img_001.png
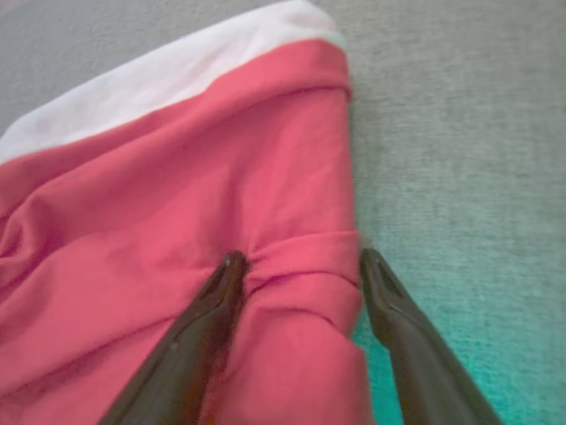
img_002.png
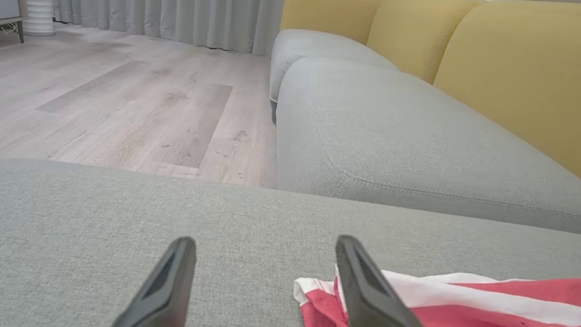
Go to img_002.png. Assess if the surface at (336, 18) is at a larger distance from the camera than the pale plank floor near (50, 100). yep
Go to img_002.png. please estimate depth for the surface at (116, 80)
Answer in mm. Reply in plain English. The z-distance from the camera to the surface at (116, 80) is 1972 mm.
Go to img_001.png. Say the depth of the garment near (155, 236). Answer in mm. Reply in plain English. The range from the camera to the garment near (155, 236) is 106 mm.
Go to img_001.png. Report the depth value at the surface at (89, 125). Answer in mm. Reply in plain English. From the lens, the surface at (89, 125) is about 111 mm away.
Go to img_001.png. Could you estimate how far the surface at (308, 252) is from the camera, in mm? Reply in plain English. The camera sees the surface at (308, 252) at a depth of 86 mm.
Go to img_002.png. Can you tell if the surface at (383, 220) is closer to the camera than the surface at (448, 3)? yep
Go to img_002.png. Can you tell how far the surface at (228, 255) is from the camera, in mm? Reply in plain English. By my estimate, the surface at (228, 255) is 257 mm from the camera.
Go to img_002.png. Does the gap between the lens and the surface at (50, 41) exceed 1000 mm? yep
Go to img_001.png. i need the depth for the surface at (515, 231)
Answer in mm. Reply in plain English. The depth at the surface at (515, 231) is 86 mm.
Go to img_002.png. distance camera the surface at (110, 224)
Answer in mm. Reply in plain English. The z-distance from the camera to the surface at (110, 224) is 270 mm.
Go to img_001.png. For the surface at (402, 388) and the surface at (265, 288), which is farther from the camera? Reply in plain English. From the camera's viewpoint, the farther of the surface at (402, 388) and the surface at (265, 288) is the surface at (265, 288).
